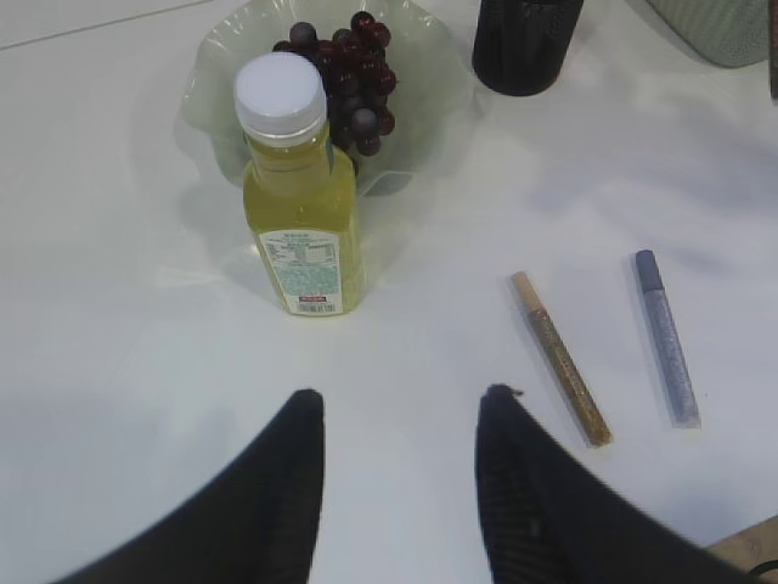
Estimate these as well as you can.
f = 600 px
the bottle @ (298, 183) distance from lens ... 11.8 inches
the bottle @ (298, 183) width, estimated ... 2.4 inches
the pen holder @ (523, 35) depth value ... 18.6 inches
